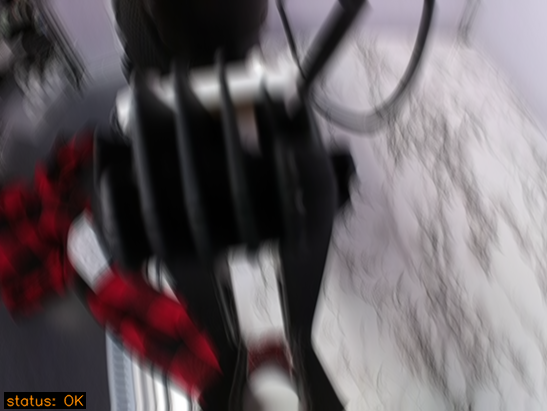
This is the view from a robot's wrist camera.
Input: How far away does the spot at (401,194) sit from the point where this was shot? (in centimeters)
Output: 38.0 cm
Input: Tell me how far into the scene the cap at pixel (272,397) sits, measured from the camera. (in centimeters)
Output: 7.0 cm
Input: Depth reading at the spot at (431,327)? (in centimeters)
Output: 29.6 cm
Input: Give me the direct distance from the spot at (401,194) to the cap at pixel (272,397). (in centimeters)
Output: 36.8 cm
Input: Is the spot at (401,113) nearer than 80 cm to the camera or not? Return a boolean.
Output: true
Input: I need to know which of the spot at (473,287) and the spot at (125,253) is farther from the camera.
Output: the spot at (473,287)
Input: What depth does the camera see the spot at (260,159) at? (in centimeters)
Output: 3.3 cm
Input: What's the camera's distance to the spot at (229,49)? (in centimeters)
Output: 11.6 cm
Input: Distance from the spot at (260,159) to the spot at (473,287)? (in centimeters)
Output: 40.5 cm
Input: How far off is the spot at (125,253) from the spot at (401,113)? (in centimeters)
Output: 51.0 cm
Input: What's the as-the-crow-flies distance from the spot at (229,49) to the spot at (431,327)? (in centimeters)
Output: 35.3 cm
